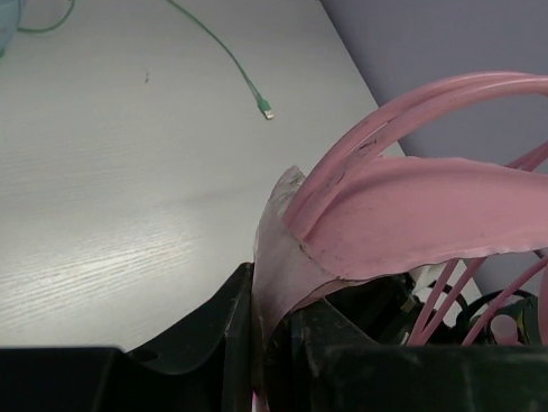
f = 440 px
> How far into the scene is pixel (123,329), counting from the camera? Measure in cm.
43.4 centimeters.
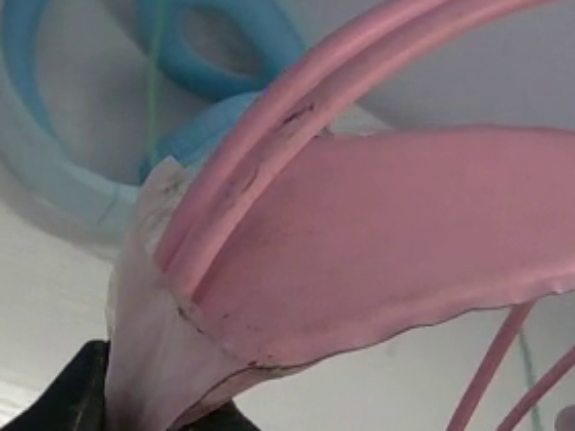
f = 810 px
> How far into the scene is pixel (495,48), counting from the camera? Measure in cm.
59.7 centimeters.
